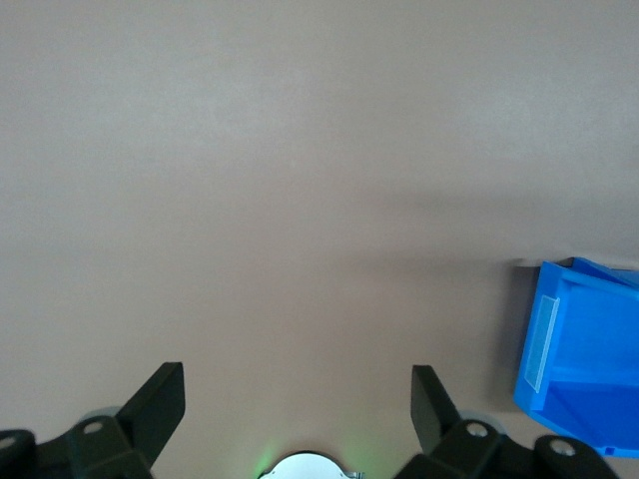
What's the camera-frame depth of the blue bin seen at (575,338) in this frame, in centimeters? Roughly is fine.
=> 59
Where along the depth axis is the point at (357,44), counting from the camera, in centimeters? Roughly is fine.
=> 51
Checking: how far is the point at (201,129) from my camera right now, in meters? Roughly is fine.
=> 0.54
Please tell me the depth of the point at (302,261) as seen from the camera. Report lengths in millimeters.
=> 575
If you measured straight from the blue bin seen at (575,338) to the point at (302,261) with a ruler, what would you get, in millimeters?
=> 436
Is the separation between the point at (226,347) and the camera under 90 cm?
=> yep
